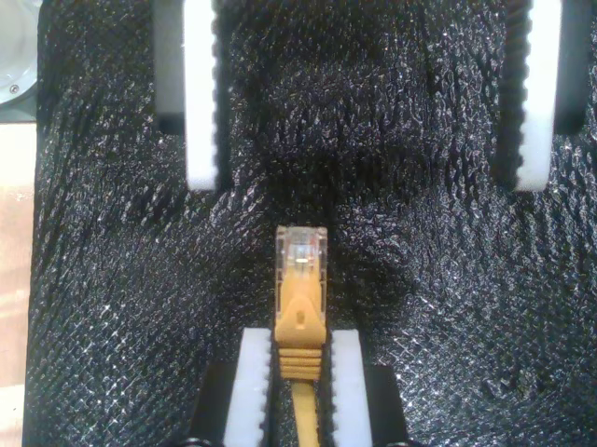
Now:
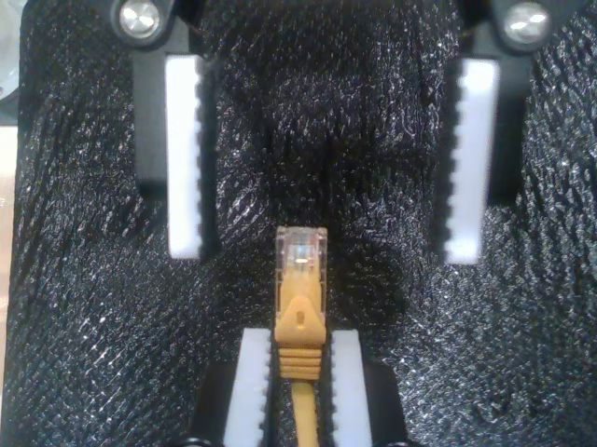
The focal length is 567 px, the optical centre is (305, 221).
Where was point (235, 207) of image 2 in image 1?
[250, 194]
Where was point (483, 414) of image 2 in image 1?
[493, 390]
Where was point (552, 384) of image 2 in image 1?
[559, 359]
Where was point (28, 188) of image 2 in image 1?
[48, 180]
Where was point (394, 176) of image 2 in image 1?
[402, 162]
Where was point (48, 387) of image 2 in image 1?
[70, 373]
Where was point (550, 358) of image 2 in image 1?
[557, 335]
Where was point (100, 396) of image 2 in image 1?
[121, 380]
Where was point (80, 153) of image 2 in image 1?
[99, 145]
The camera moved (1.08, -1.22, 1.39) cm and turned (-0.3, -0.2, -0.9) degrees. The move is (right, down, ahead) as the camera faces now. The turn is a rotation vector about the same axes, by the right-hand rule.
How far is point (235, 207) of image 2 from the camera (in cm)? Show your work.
In image 1: (250, 194)
Lens distortion: small
Without the rotation = (250, 194) rotated by (0.3, 0.2, 0.9) degrees = (252, 190)
Disparity in x = 252 − 235 = 17 px
Pixels from centre = 252 − 305 = -53 px
Depth = (focal length × move right − pixels from centre × move ahead) / disparity = (567 × 1.08 − (-53) × 1.39) / 17 = (612.36 − (-73.67)) / 17 = 686.03 / 17 = 40.4 cm
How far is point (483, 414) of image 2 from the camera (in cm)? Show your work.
In image 1: (493, 390)
Lens distortion: small
Without the rotation = (493, 390) rotated by (0.3, 0.2, 0.9) degrees = (492, 390)
Disparity in y = 390 − 414 = -24 px
Pixels from centre = 390 − 221 = 169 px
Depth = (focal length × move down − pixels from centre × move ahead) / disparity = (567 × (-1.22) − 169 × 1.39) / (-24) = (-691.74 − 234.91) / (-24) = -926.65 / (-24) = 38.6 cm
